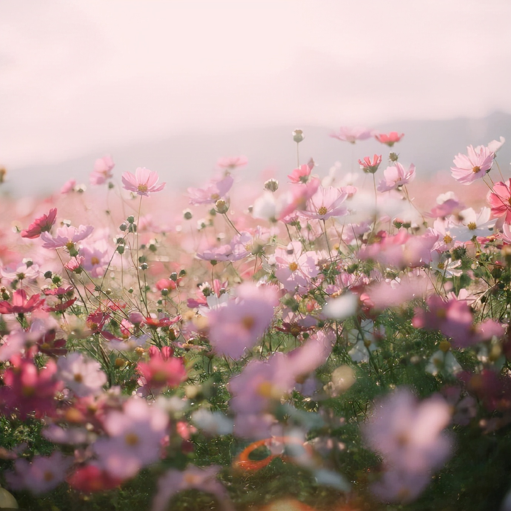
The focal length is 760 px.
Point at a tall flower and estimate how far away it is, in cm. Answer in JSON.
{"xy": [142, 181], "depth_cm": 115.8}
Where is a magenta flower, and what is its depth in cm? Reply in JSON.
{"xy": [352, 134], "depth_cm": 128.3}
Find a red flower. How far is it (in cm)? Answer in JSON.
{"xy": [40, 224], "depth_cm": 114.0}
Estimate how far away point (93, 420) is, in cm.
83.7
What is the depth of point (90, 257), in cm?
117.5
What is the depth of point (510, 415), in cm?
88.5
